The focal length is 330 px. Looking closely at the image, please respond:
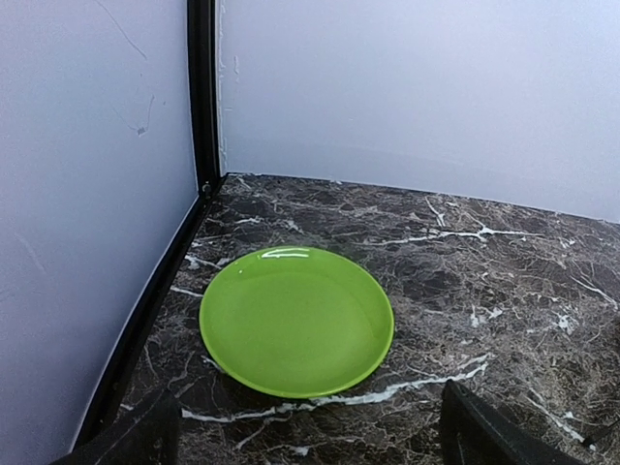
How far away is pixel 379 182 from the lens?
0.494m

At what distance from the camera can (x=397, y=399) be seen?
21.0cm

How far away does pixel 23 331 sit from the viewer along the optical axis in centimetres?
15.3

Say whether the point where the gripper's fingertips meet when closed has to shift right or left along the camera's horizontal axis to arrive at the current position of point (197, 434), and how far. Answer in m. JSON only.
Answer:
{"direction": "left", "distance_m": 0.070}

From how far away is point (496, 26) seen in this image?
33.4 cm

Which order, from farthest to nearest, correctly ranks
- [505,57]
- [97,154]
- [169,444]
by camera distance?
[505,57] > [97,154] > [169,444]

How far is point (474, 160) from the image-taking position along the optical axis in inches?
17.84

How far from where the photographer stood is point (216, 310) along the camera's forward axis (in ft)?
0.827

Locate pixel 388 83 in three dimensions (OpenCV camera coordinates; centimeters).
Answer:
(11.7, -20.1, 40.5)

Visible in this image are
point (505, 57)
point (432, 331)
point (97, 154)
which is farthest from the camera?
point (505, 57)

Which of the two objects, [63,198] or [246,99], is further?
[246,99]

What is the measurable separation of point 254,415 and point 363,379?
82 mm

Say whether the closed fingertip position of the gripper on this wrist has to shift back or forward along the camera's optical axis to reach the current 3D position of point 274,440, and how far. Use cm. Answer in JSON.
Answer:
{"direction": "forward", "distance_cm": 9.0}

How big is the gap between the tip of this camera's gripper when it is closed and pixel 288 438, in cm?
12.1

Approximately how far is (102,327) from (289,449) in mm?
188

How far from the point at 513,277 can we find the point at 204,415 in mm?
334

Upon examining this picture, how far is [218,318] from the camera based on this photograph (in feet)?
0.811

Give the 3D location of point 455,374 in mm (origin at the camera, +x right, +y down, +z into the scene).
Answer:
(120, 110, 226)

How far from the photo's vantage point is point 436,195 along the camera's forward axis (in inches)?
17.76

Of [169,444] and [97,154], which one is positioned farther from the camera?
[97,154]

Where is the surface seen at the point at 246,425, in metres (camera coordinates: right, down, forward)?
(-0.036, 0.125, 0.190)

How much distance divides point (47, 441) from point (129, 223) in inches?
8.27

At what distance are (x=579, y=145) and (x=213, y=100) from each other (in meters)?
0.593

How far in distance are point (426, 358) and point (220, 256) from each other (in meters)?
0.212

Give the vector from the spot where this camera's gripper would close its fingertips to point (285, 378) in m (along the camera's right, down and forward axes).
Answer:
(-0.014, 0.046, 0.124)

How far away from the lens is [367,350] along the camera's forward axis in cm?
23.4

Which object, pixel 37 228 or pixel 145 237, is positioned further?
pixel 145 237
